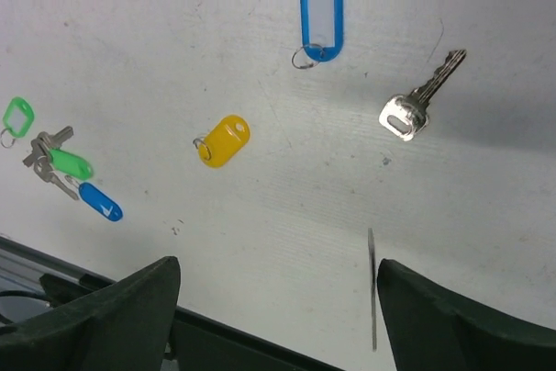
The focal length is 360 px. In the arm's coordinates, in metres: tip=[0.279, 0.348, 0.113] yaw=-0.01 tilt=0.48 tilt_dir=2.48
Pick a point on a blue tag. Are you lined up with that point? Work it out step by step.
Blue tag: at (321, 28)
Where the gripper would land: (343, 164)
Gap right in the picture ≈ -0.018 m
Gap up in the picture ≈ 0.078 m
Picture right, in the arm's axes = (cos(yaw), sin(yaw)) = (cos(-0.01), sin(-0.01)) = (1.000, -0.010)
Picture up, in the arm's axes = (-sin(yaw), cos(yaw)) = (0.010, 1.000)
Move = gap right · picture right + gap up · picture up = -0.018 · (1.000, -0.010) + 0.078 · (0.010, 1.000) = (-0.017, 0.078) m
New position = tip + move = (0.279, 0.348) + (-0.017, 0.078) = (0.262, 0.426) m
Length of the move = √((-0.017)² + 0.078²) = 0.080 m
Lined up (within 0.02 m)? 0.080 ≥ 0.02, so no
